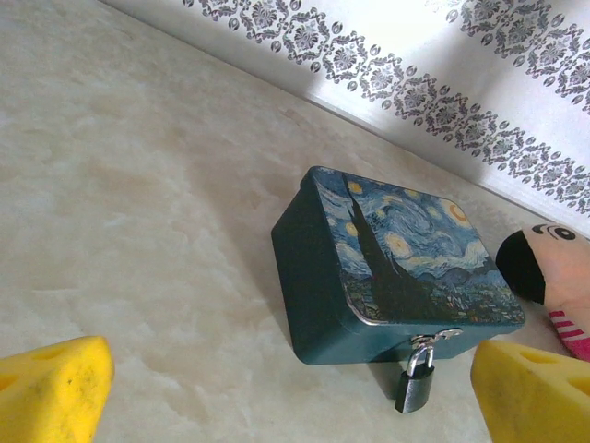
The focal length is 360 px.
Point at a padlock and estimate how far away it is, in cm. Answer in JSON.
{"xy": [412, 388], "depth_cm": 25.4}
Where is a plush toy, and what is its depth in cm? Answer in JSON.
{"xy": [544, 260], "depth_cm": 38.7}
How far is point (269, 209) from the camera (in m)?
0.34
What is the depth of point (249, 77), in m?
0.48
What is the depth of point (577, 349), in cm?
40.0
